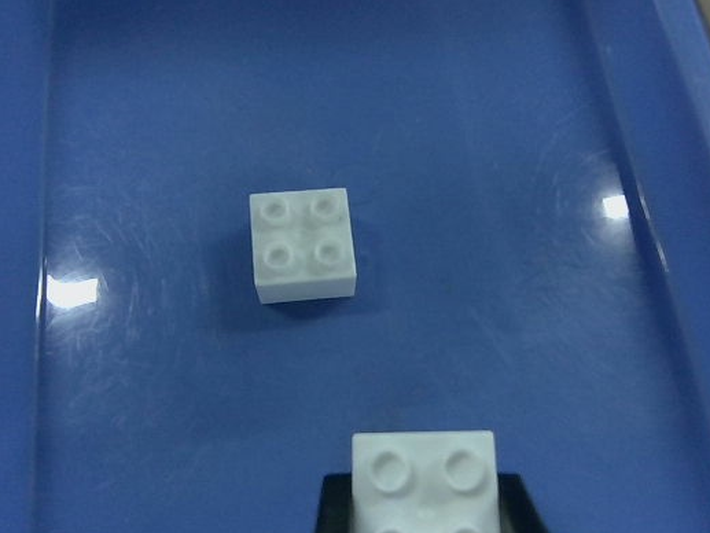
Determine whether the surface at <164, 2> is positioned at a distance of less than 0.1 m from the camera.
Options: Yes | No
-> No
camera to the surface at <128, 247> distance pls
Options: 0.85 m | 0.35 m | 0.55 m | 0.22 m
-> 0.22 m
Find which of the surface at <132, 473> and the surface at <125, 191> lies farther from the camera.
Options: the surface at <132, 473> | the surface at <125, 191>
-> the surface at <125, 191>
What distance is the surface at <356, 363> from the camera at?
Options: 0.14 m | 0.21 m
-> 0.21 m
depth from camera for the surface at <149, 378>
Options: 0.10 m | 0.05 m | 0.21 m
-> 0.21 m
